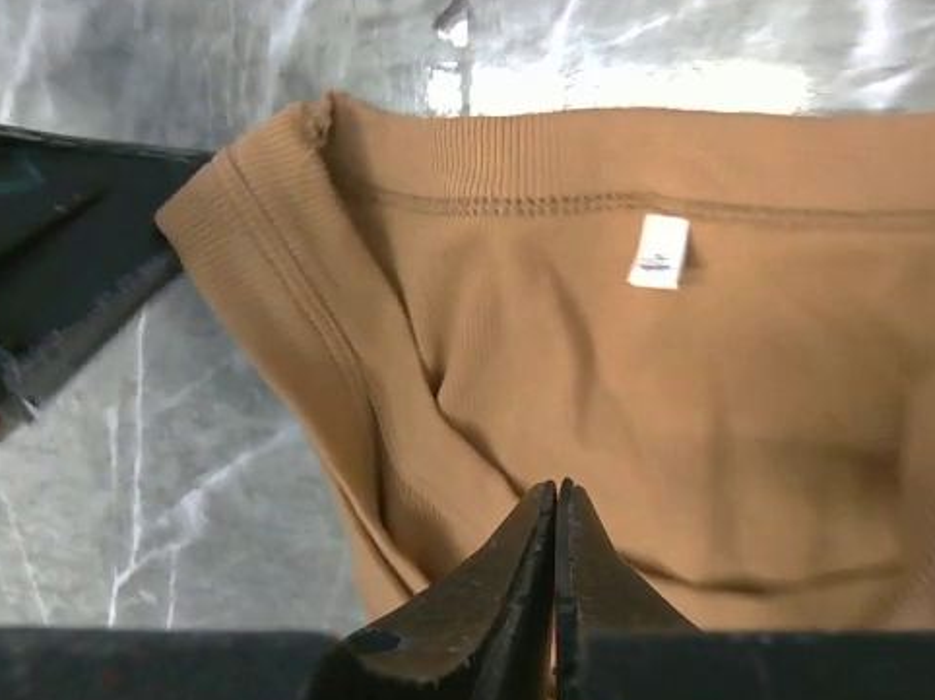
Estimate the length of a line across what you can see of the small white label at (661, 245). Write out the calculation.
Actual size ~ 1.6 cm
Endpoints: (651, 288), (669, 218)
Apparent size = sqrt((669 - 651)**2 + (288 - 218)**2) = 72 px
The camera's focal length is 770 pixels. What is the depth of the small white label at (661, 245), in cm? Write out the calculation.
Distance from the camera = focal length * actual size / apparent size = 770 * 1.6 / 72 = 17.1 cm
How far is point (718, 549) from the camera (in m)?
0.185
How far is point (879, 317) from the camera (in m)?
0.154
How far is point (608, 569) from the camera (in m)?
0.099
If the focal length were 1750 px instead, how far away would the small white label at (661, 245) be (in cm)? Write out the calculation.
Distance from the camera = focal length * actual size / apparent size = 1750 * 1.6 / 72 = 38.9 cm
